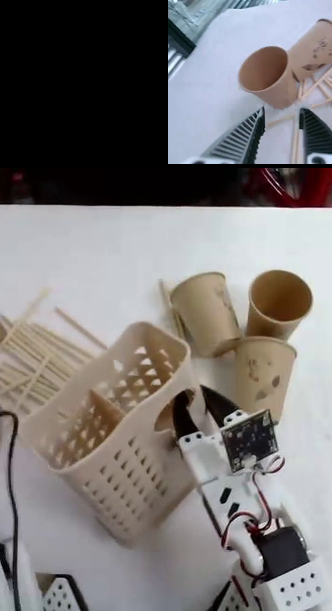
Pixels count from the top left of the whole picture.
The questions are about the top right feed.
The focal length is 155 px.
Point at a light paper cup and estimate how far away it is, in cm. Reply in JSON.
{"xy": [266, 77], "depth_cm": 22.2}
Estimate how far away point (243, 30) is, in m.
0.341
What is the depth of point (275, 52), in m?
0.192
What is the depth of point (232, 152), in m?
0.087
